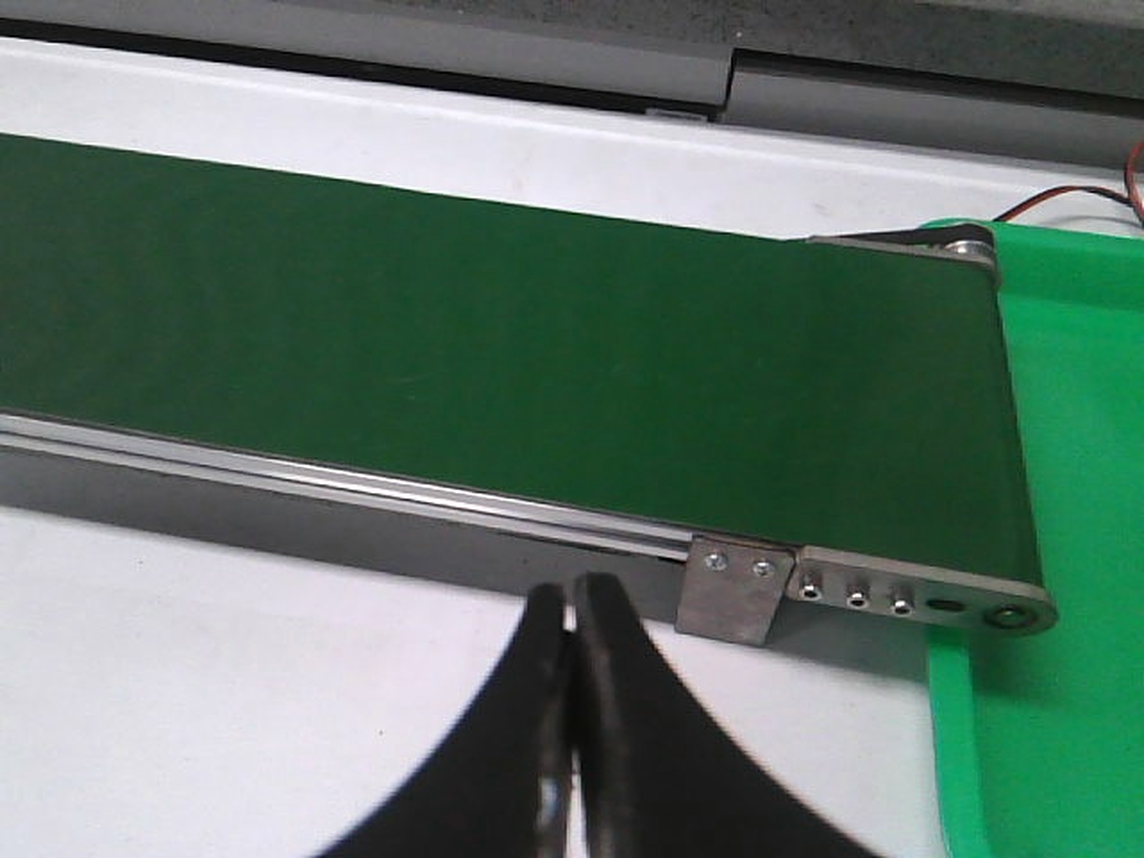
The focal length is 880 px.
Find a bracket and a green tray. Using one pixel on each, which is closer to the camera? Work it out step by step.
Bracket: pixel (737, 587), depth ≈ 30.2 cm
Green tray: pixel (1073, 449), depth ≈ 39.0 cm
Depths: 30.2 < 39.0
Closer to the camera: bracket
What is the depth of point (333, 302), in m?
0.35
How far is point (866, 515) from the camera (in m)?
0.29
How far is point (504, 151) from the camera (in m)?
0.52
